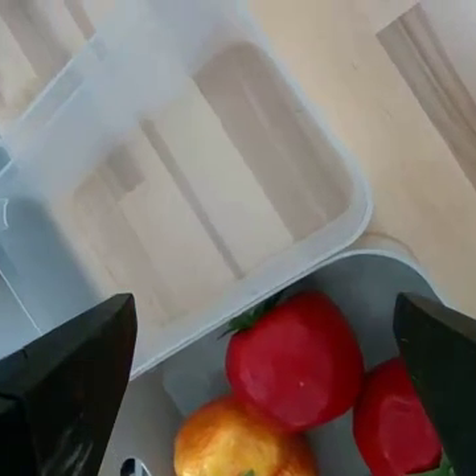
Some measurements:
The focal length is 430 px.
**How far ahead of the fingertips is the orange vegetable, measured along the gripper's pointing direction?**
Around 74 mm.

**Gripper needs to go left or right to reach the red tomato at column 295, row 368?**
Right.

**From the jaws, how far left or right is the orange vegetable?**
Left 9 mm.

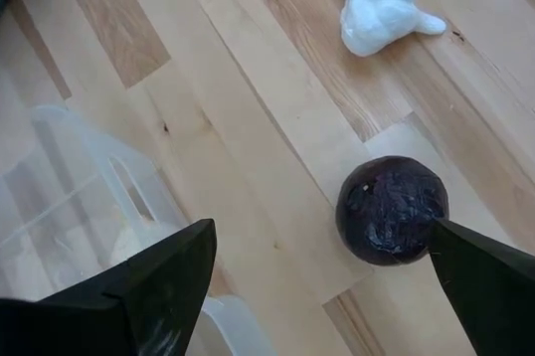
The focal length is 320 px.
**How far ahead of the fingertips is the dark purple fruit, measured along the gripper's pointing direction?**
Around 67 mm.

**Gripper needs to go left or right to reach the dark purple fruit?**
Right.

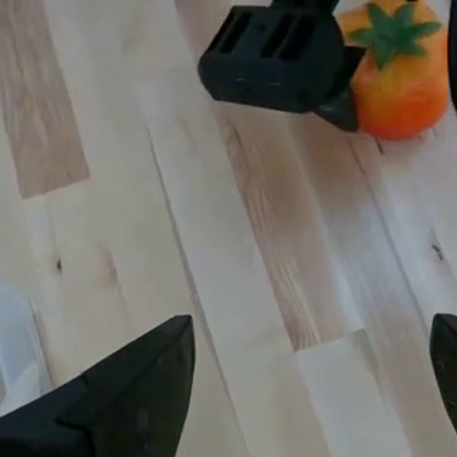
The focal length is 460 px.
**How far ahead of the fingertips is the fruit, measured along the gripper's pointing direction?**
Around 163 mm.

**Gripper needs to go left or right to reach the fruit?**
Right.

